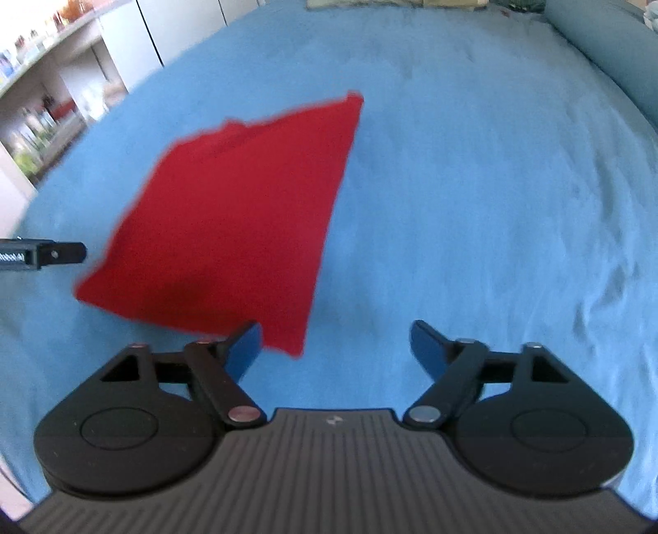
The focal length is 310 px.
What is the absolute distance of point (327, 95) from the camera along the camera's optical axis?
0.440 m

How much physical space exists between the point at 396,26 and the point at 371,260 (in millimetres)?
791

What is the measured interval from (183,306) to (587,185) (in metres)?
0.459

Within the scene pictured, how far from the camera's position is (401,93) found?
16.72 inches

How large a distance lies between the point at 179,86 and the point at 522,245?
77.3cm

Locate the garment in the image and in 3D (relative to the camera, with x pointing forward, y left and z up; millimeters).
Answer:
(243, 214), at (290, 90, 46)

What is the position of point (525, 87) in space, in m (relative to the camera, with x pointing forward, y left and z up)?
(0.423, -0.359, 0.327)

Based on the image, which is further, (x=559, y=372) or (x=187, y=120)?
(x=187, y=120)

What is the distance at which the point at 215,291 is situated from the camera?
9.54 inches

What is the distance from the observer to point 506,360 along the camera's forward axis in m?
0.080

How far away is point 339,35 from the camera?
648 mm

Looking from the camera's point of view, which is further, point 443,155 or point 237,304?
point 443,155

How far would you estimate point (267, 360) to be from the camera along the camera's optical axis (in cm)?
20.4

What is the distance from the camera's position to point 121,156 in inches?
17.20

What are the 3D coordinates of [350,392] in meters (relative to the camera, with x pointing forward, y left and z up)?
(0.186, -0.010, -0.086)

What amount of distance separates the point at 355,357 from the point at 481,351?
0.124 meters

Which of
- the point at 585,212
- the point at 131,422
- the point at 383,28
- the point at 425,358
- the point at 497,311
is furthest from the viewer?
the point at 383,28

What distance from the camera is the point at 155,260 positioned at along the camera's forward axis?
27.0cm
